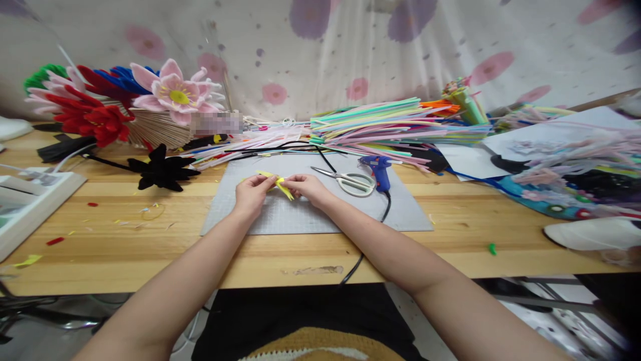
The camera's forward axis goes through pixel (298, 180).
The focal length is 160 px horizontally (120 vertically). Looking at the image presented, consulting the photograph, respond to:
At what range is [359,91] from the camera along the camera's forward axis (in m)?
0.496

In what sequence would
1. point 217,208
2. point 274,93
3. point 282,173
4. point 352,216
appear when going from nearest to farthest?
point 352,216 < point 217,208 < point 282,173 < point 274,93

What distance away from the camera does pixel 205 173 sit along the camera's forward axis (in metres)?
0.403

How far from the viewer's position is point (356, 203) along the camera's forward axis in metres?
0.360

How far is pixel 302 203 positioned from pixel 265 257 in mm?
148

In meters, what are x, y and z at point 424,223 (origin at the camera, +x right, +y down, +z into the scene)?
(0.263, 0.120, 0.331)

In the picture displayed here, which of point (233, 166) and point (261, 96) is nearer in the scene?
point (233, 166)

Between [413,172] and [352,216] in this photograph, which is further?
[413,172]

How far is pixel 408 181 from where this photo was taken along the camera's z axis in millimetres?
422

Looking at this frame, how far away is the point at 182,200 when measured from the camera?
346 millimetres

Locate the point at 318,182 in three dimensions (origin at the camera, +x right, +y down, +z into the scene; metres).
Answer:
(0.041, 0.006, 0.311)

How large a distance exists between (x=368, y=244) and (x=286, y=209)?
0.166 meters

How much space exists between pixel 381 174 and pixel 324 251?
9.84 inches

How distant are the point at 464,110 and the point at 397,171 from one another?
338 mm

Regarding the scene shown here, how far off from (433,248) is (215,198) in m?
0.453

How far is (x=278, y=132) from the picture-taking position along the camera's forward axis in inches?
20.40

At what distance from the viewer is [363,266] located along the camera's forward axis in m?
0.265

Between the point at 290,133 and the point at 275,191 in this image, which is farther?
the point at 290,133

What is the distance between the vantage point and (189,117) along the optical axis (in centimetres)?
32.0

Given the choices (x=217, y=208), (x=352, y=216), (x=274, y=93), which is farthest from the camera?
(x=274, y=93)

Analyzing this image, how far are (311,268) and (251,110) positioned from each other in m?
0.606

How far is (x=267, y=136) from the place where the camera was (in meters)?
0.501

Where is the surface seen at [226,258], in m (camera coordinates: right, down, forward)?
(-0.106, 0.153, 0.236)
